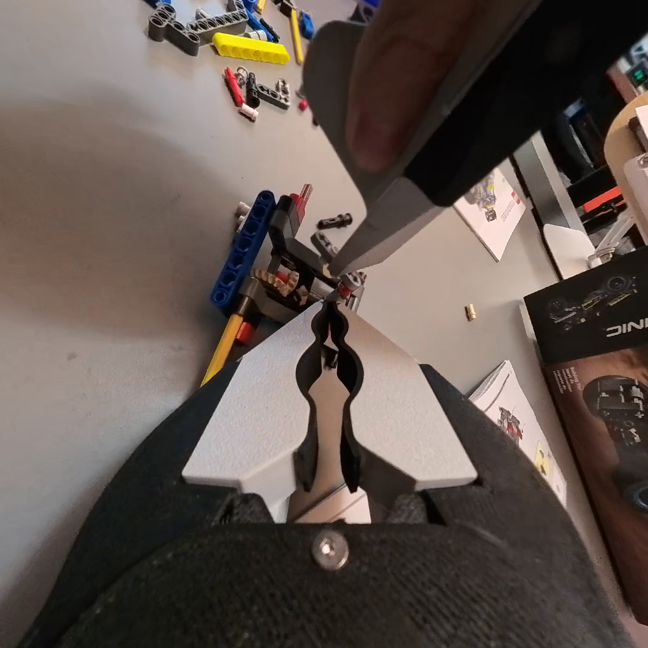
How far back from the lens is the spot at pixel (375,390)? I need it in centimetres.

8.4

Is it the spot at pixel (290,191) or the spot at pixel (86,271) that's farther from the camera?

spot at pixel (290,191)

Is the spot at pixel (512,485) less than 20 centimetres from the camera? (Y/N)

Y

